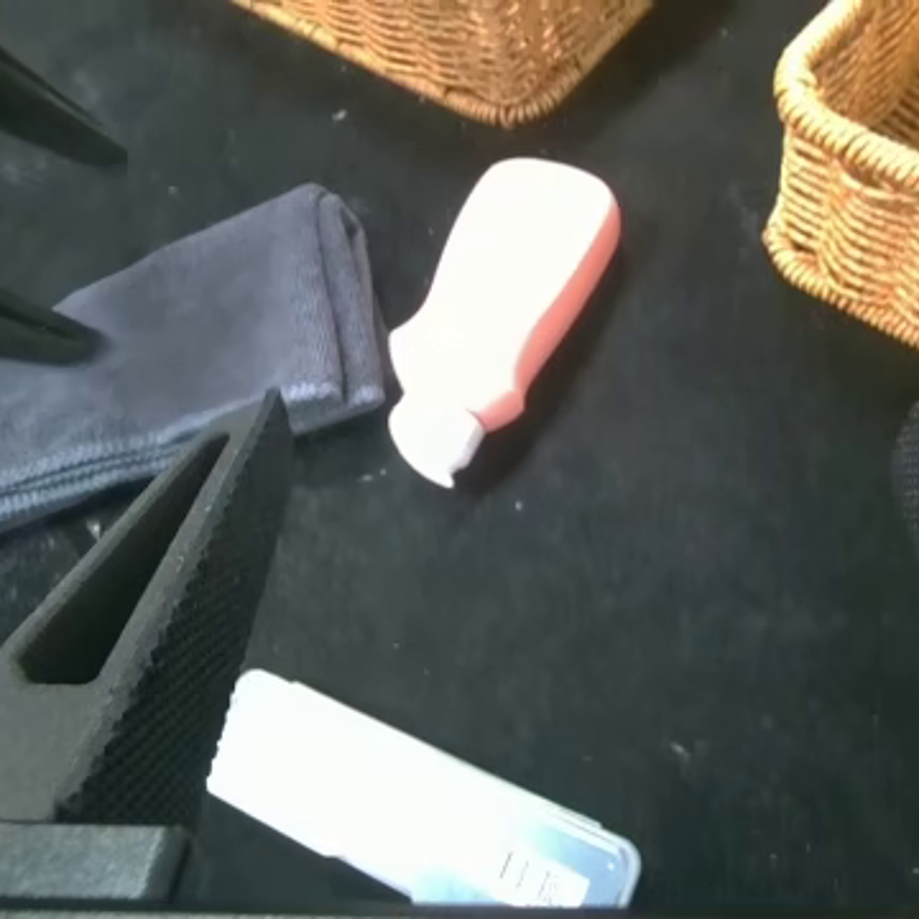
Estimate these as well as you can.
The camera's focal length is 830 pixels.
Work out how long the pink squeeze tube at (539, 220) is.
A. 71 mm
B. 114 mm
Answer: B
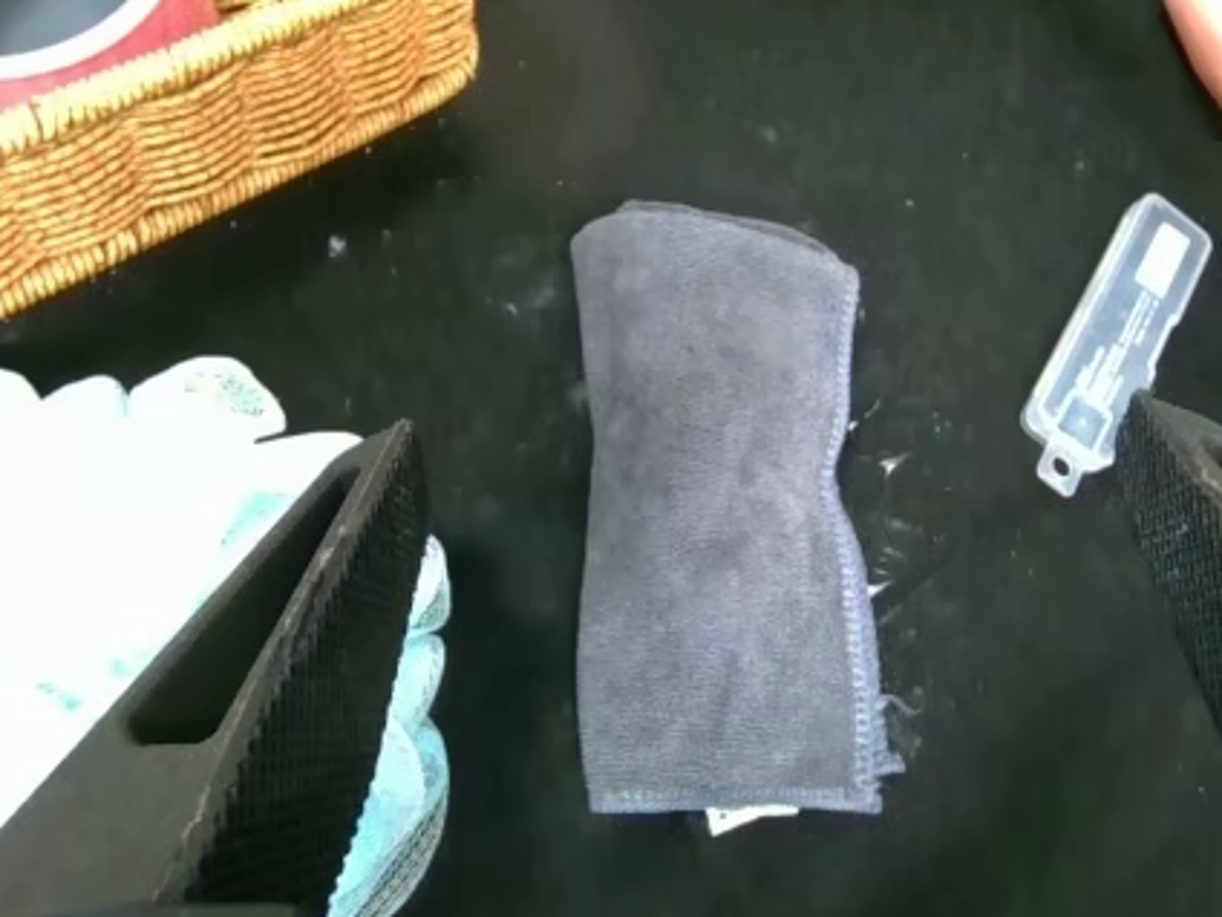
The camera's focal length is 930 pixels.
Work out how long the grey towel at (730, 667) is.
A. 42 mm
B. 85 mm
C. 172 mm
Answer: C
